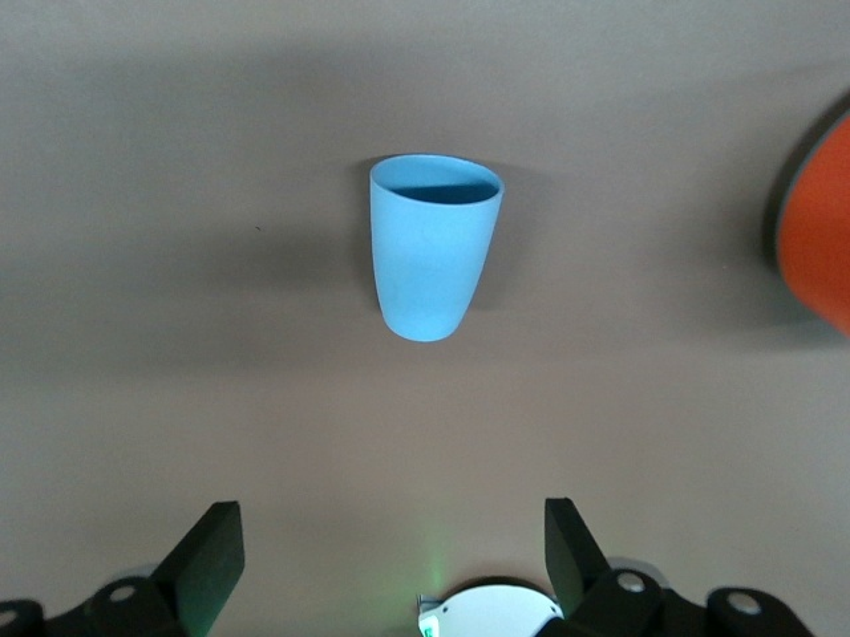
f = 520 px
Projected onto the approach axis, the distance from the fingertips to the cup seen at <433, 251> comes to 6 in.
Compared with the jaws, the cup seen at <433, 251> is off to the right.
